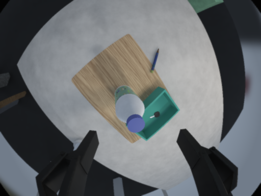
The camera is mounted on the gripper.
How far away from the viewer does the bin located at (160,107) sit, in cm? 38.7 cm
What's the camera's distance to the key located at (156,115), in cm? 39.0 cm
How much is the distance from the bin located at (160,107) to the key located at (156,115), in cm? 3.6 cm
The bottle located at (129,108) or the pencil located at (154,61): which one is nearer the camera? the bottle
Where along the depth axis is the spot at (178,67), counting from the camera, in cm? 35.3 cm
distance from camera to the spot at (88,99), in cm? 33.1 cm
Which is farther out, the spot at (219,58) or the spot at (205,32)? the spot at (219,58)
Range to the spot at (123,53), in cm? 30.5 cm
